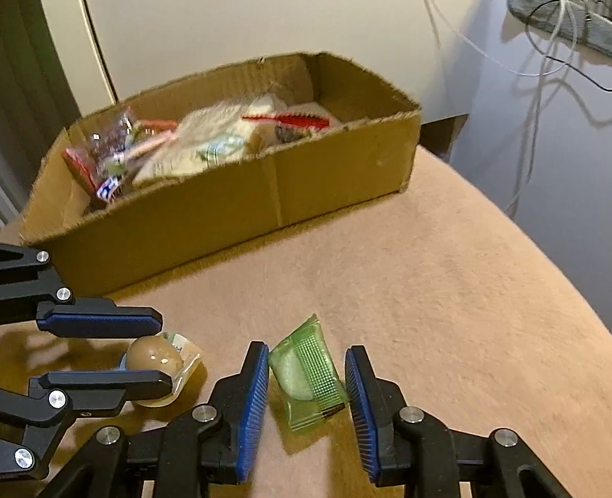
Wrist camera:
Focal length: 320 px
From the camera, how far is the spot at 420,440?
6 cm.
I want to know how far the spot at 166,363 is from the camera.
12 cm.
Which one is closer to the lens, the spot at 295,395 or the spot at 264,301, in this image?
The spot at 295,395.
